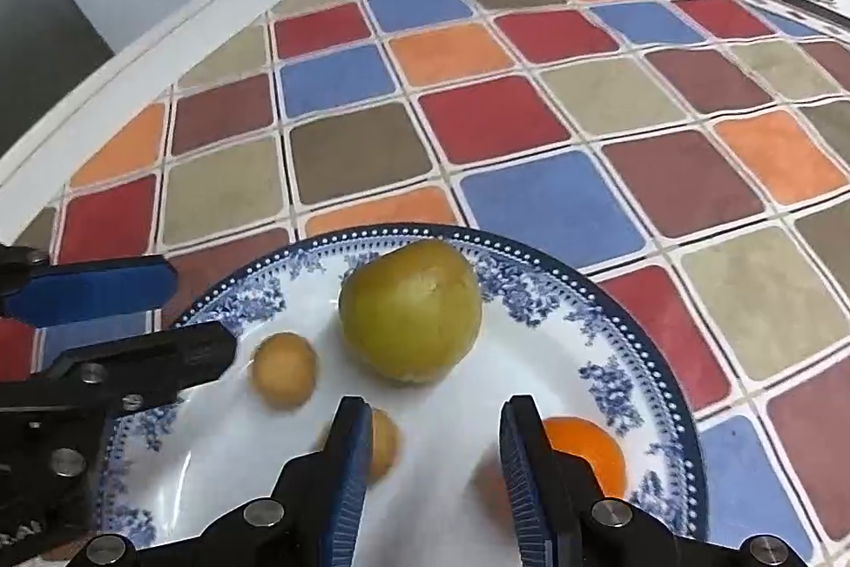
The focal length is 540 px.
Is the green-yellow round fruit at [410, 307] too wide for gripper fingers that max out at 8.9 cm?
no
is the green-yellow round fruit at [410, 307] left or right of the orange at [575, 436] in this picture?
left
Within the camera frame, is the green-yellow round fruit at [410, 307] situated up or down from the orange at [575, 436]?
up
